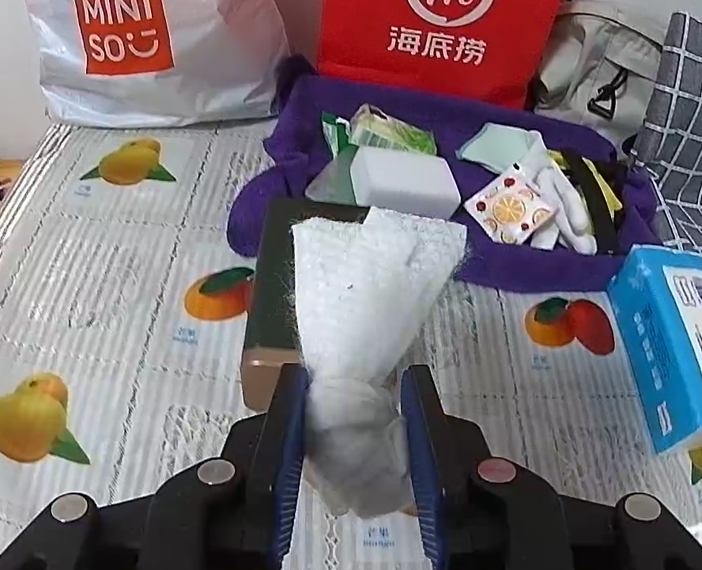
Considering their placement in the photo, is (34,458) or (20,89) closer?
(34,458)

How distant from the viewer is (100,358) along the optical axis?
28.3 centimetres

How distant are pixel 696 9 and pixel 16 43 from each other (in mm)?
940

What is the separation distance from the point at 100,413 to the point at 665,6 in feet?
2.47

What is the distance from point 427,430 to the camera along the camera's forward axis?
9.3cm

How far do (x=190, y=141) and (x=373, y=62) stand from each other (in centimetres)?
19.4

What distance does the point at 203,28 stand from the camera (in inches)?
12.88

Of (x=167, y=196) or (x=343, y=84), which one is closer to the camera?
(x=167, y=196)

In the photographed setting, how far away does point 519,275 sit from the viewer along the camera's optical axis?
13.99 inches

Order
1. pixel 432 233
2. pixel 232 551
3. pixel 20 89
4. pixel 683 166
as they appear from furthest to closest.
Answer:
pixel 20 89
pixel 683 166
pixel 432 233
pixel 232 551

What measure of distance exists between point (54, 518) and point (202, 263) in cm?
29.0

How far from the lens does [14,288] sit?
0.30m

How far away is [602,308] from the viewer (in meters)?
0.37

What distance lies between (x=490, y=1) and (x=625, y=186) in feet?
0.73

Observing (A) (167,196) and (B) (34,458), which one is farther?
(A) (167,196)

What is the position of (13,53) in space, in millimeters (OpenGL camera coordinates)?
(-469, 311, -494)

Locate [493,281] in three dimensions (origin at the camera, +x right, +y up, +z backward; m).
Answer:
(0.109, 0.002, -0.359)

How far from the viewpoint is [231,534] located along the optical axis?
70mm

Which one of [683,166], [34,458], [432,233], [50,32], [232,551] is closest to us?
[232,551]

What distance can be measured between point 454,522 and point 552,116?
21.36 inches

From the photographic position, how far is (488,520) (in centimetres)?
7.3

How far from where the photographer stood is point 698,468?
28.3cm

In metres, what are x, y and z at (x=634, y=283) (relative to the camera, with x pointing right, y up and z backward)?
(0.222, -0.002, -0.335)
